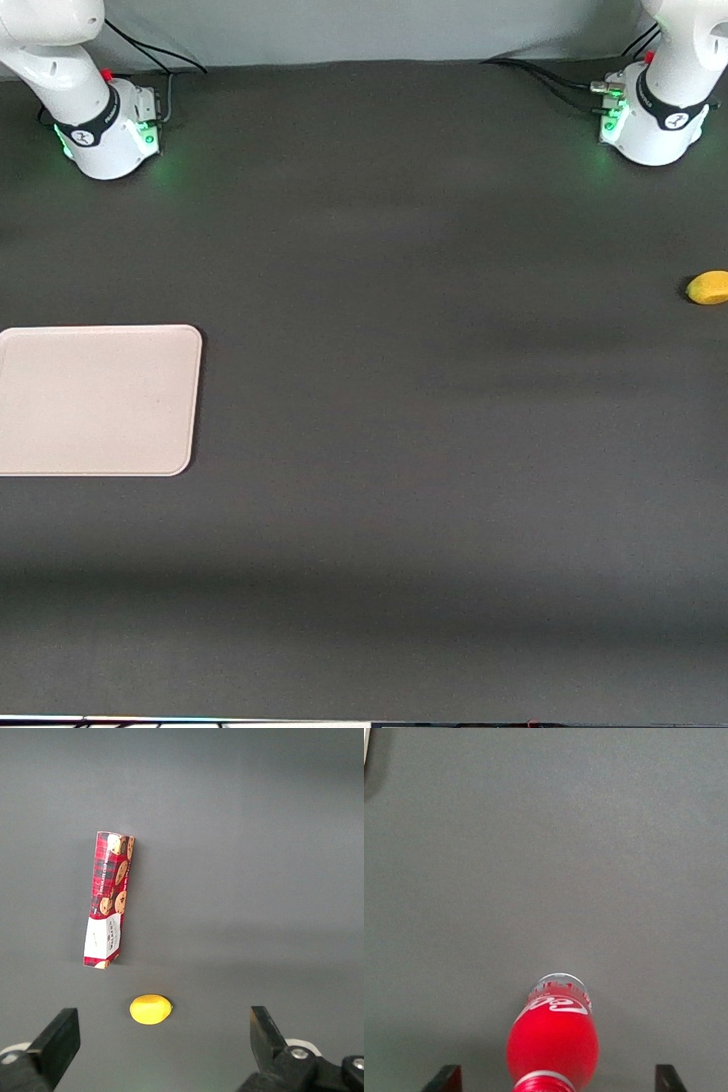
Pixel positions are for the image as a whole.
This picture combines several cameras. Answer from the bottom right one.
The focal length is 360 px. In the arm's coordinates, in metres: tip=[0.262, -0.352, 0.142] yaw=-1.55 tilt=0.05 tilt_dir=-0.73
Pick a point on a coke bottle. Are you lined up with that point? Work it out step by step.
Coke bottle: pixel (551, 1059)
Going straight down, the gripper lands at: (554, 1073)
Error right in the image ≈ -0.001 m
Error up in the image ≈ 0.006 m
Image right, in the arm's axes = (cos(yaw), sin(yaw)) = (cos(-1.55), sin(-1.55)) = (0.021, -1.000)
Image up, in the arm's axes = (-sin(yaw), cos(yaw)) = (1.000, 0.021)
Move = error right × image right + error up × image up = -0.001 × (0.021, -1.000) + 0.006 × (1.000, 0.021) = (0.006, 0.001) m
Goal = tip + move = (0.262, -0.352) + (0.006, 0.001) = (0.268, -0.351) m
Length of the move = √(0.006² + 0.001²) = 0.006 m
Lined up (within 0.02 m)? 0.006 < 0.02, so yes
